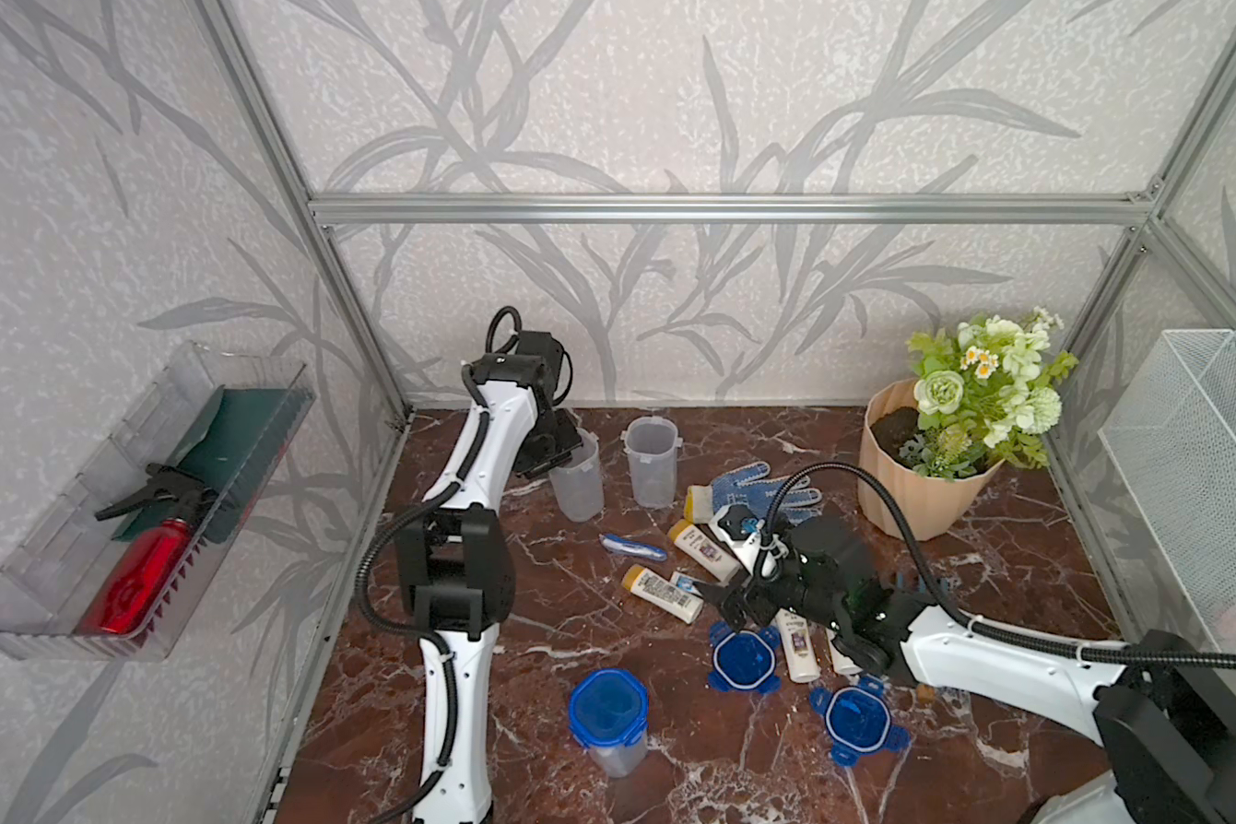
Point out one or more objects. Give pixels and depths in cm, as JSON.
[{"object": "green mat in tray", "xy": [237, 435], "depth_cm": 77.7}, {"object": "red spray bottle", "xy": [176, 497], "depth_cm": 66.1}]
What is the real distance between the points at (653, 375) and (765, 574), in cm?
58.2
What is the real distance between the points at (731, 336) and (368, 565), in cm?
76.1
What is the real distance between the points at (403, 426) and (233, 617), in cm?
48.5
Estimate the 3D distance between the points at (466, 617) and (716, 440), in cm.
63.0
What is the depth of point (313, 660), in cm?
97.8
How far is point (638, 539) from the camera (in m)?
1.055
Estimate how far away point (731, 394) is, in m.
1.259
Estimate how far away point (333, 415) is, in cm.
107.2
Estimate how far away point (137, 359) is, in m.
0.692
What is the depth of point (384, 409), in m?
1.236
